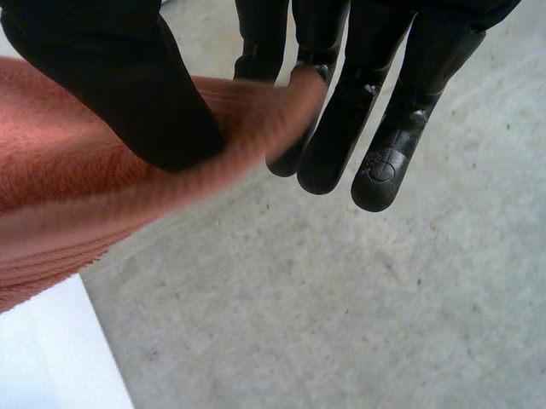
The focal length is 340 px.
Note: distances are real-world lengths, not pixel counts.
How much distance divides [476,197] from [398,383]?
1.298ft

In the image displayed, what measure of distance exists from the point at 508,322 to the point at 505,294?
0.165ft

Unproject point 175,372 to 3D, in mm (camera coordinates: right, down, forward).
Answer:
(-185, 335, 653)

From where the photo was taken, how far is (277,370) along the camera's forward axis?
63.4 cm

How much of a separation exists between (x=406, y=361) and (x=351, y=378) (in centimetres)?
10.5

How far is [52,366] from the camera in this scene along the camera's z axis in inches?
20.39

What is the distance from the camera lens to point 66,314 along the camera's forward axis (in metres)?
0.616

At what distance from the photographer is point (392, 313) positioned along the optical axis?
0.639m

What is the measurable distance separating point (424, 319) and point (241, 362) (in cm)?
35.7

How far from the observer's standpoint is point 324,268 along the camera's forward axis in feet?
2.220

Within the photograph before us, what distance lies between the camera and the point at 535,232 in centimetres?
65.2

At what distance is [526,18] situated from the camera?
0.783 metres

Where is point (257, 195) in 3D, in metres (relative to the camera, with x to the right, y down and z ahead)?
(-0.028, -0.013, 0.735)

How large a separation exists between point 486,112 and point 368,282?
45.9 centimetres

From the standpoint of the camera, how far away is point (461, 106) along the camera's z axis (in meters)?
0.740

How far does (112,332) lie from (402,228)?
2.072 feet

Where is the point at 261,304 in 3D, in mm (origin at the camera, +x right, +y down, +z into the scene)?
(-17, 206, 671)

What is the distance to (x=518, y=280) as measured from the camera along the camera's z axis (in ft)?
2.071
